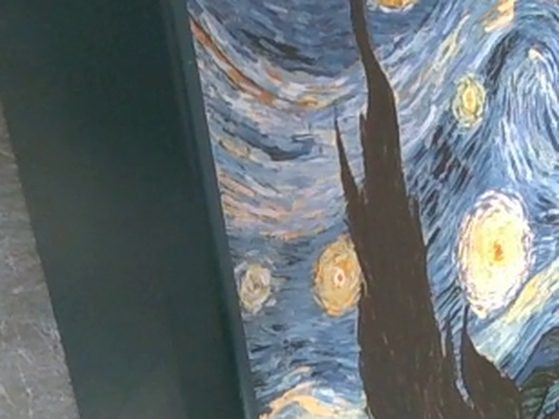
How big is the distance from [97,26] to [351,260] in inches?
1.97

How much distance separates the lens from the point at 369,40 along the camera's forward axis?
0.11m

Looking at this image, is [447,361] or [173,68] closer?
[173,68]

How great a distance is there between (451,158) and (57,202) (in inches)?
2.89

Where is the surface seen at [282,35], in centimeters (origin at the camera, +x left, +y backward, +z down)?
(0.0, -9.8, -2.3)

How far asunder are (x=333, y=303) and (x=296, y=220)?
15mm

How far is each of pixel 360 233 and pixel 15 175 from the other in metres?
0.08

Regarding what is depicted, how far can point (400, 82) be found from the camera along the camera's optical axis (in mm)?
113

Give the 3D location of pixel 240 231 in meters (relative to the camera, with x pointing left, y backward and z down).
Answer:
(0.005, -0.096, 0.003)

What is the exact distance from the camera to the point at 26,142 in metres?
0.14

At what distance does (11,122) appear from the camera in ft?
0.48

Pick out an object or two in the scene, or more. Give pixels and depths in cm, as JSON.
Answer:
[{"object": "painted box", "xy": [458, 189], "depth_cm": 12.4}]

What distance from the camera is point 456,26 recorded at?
4.74 inches

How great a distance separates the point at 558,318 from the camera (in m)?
0.15

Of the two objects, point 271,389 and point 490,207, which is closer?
point 271,389

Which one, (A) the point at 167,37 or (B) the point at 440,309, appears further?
(B) the point at 440,309

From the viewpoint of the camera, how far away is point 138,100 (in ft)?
0.32

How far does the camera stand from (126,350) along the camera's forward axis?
127 millimetres
